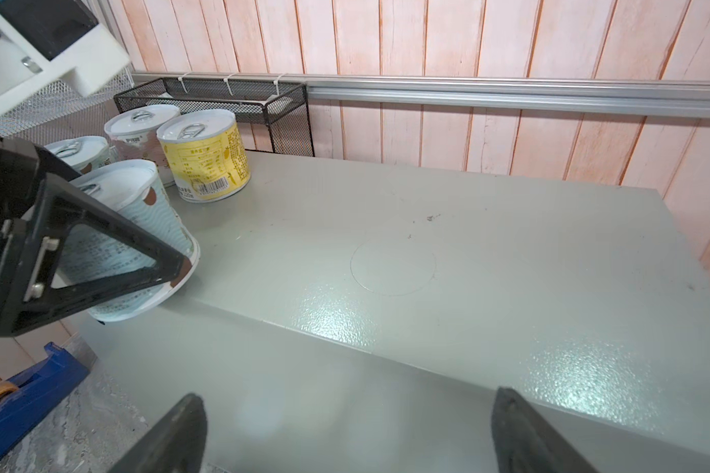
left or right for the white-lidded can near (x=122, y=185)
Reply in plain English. Left, I think.
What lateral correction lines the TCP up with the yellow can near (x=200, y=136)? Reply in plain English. Approximately 12.3 cm left.
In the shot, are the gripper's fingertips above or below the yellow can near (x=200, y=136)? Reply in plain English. In the shot, the gripper's fingertips are below the yellow can near (x=200, y=136).
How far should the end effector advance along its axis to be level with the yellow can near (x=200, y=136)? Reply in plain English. 24.5 cm more.
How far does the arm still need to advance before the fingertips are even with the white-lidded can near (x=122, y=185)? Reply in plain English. 13.4 cm forward.
